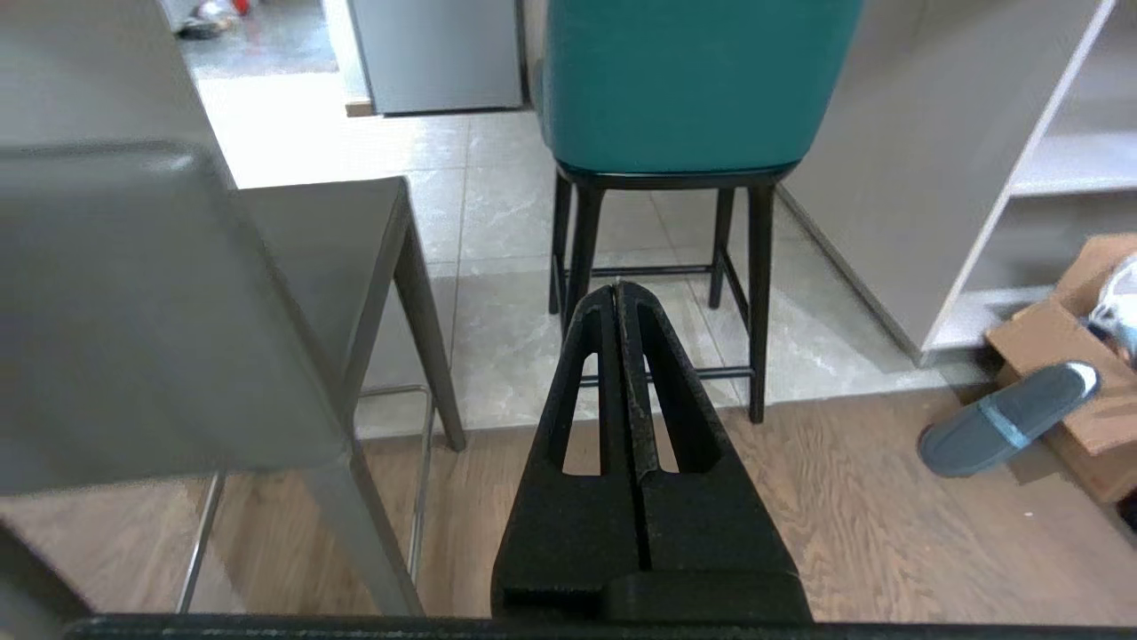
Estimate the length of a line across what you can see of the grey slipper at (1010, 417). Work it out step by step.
Real size: about 10.2 cm
Edge pixels: (996, 391), (1025, 446)
Apparent size = sqrt((1025 - 996)^2 + (446 - 391)^2) = 62 px
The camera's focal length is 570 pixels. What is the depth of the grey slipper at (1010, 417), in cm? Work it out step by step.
Depth = focal length * real size / apparent size = 570 * 10.2 / 62 = 93.8 cm
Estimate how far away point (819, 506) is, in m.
0.995
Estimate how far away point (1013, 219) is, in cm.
136.8
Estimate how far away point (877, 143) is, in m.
1.220
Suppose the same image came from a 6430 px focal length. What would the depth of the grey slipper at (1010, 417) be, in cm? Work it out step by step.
Depth = focal length * real size / apparent size = 6430 * 10.2 / 62 = 1057.8 cm
